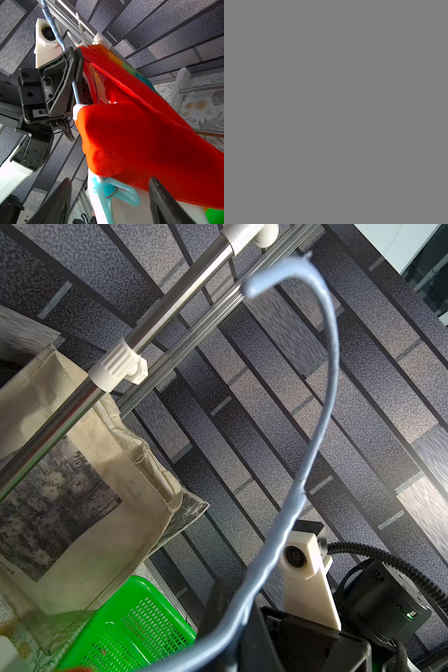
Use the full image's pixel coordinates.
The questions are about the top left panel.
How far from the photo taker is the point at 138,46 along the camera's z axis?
2.035 feet

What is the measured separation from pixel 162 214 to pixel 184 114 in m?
0.495

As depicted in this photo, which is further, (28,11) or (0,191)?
(28,11)

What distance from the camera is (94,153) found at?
11.9cm

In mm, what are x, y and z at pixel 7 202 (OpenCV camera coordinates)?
(-284, 231, 330)

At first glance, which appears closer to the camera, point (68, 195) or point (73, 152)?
point (68, 195)

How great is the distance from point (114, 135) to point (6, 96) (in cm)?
20.5

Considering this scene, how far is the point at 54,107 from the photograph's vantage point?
0.160 m

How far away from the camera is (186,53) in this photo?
20.73 inches

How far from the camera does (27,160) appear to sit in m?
0.257

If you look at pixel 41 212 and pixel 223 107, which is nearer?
pixel 41 212

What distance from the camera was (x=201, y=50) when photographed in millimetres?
488

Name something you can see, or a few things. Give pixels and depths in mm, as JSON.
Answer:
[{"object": "teal clothespin", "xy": [111, 191], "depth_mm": 116}]

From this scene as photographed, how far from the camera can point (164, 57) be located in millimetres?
602

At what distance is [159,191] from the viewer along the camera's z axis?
78 mm

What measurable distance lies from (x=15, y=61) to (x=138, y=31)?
592 mm

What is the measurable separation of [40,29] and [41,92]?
0.089 meters

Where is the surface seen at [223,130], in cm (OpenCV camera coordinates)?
(32.5, 5.1, 37.6)
